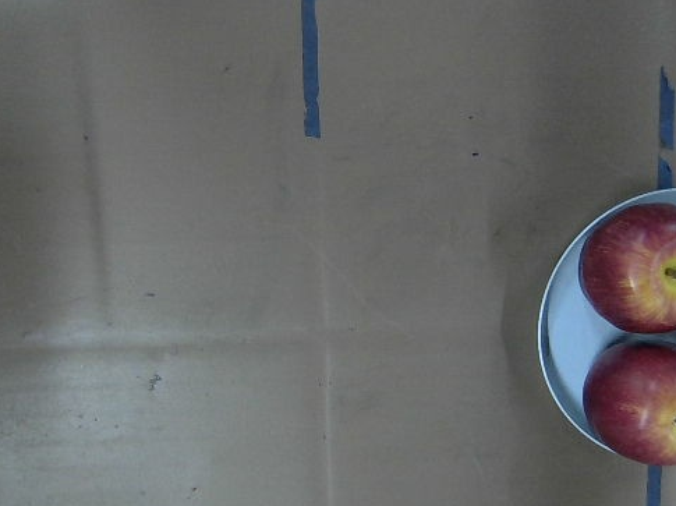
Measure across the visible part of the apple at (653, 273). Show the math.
Real size ~ 7.5 cm
Opposite edges: (653, 204), (653, 332)
Size in pixels = 332 - 204 = 128 px
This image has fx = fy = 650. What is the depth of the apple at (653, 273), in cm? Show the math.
Depth = focal length * real size / size in pixels = 650 * 7.5 / 128 = 38.1 cm
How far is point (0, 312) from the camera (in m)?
0.445
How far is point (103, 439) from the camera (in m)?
0.457
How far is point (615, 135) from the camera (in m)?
0.427
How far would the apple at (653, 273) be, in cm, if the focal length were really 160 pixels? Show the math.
Depth = focal length * real size / size in pixels = 160 * 7.5 / 128 = 9.4 cm
